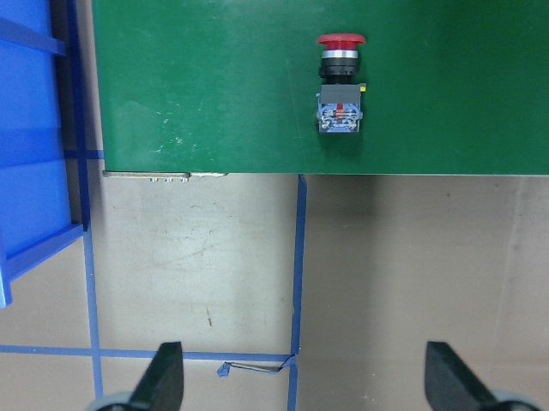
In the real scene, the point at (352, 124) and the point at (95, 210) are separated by 12.0 inches, point to point.
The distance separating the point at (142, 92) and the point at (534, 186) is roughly 16.6 inches.
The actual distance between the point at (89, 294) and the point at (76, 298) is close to 0.7 inches.
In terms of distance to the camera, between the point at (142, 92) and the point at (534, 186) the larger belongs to the point at (534, 186).
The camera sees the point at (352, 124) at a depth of 13.2 inches.
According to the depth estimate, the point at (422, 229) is 17.9 inches from the camera.
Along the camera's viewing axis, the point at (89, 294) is 18.9 inches out.
